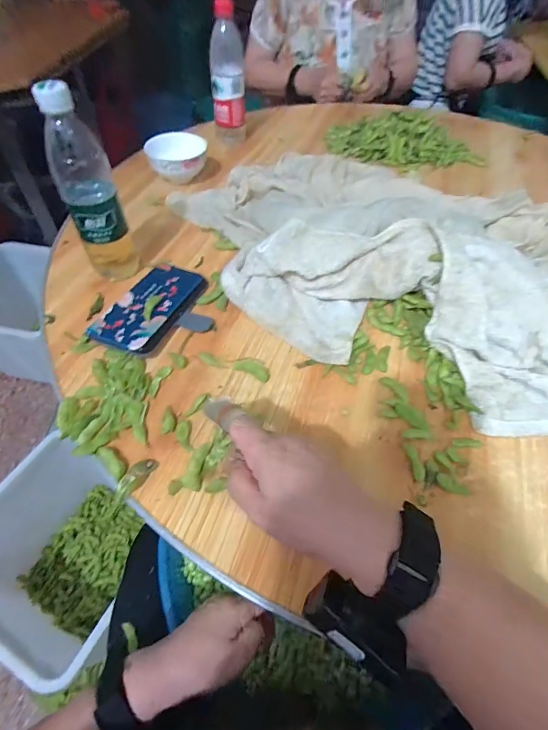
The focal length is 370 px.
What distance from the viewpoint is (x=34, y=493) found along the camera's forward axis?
83.9 cm

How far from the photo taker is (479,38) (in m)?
1.17

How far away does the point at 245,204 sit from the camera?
0.64 metres

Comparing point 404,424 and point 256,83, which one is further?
point 256,83

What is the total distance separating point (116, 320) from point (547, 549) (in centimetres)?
51.1

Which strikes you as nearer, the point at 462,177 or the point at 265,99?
the point at 462,177

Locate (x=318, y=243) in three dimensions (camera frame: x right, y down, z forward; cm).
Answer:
(5.7, -15.7, 48.3)

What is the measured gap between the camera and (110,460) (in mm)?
362

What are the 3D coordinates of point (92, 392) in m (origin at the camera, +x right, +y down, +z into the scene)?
(-0.202, 0.031, 0.416)

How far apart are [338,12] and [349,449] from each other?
117.1cm

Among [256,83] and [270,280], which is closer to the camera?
[270,280]

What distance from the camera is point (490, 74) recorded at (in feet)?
4.04

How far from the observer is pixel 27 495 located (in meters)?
0.82

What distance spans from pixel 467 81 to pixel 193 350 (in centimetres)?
140.1

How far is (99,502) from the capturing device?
1037 millimetres

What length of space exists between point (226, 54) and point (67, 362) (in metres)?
0.64

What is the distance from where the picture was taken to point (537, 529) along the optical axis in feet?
1.15

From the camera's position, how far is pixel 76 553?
37.14 inches

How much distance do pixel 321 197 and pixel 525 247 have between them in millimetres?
314

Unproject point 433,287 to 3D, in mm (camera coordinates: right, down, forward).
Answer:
(194, -95, 454)

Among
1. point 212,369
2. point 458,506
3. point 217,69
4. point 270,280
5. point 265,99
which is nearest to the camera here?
point 458,506

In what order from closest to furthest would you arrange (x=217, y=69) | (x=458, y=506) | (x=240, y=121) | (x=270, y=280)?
(x=458, y=506), (x=270, y=280), (x=217, y=69), (x=240, y=121)

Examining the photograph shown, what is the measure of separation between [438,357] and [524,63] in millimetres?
1501
